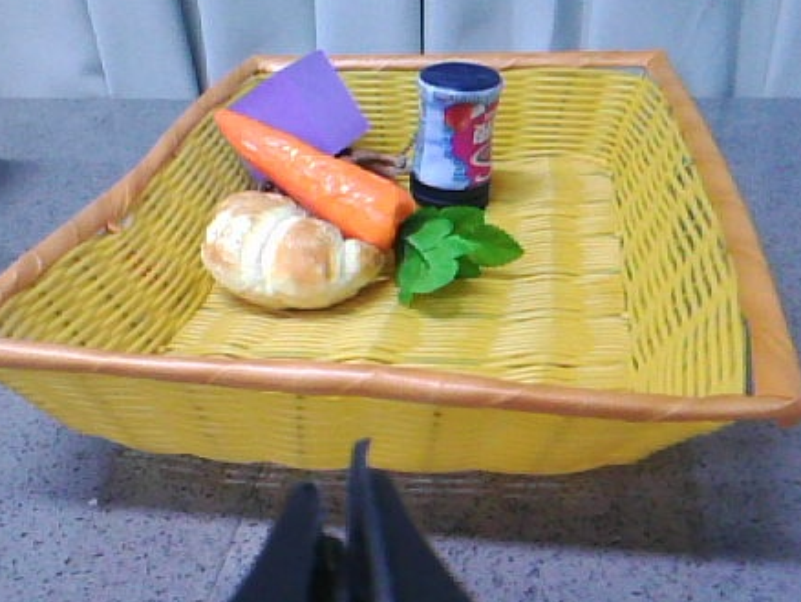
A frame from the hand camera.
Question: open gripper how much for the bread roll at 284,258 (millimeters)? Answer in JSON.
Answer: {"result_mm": 49}

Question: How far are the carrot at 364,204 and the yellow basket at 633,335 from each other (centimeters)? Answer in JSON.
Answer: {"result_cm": 14.8}

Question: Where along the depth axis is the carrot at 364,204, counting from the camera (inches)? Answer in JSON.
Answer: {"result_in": 18.4}

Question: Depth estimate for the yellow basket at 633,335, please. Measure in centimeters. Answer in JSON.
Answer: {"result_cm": 40.9}

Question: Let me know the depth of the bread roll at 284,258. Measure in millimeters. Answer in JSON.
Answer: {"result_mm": 425}

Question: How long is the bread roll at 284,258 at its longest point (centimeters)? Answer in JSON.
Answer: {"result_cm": 7.9}

